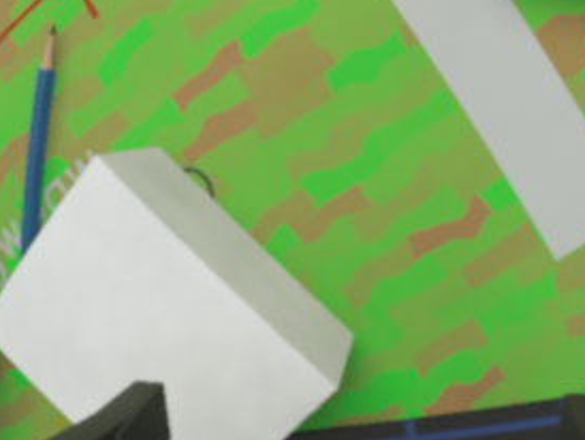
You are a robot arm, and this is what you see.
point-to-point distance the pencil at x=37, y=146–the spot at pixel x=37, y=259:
64 millimetres
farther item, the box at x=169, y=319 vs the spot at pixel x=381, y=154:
the spot at pixel x=381, y=154
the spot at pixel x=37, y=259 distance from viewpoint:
195 millimetres
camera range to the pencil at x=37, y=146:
240 millimetres
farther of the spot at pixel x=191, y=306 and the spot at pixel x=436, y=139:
the spot at pixel x=436, y=139
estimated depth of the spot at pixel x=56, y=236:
192 millimetres
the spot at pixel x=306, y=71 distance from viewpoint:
224 millimetres
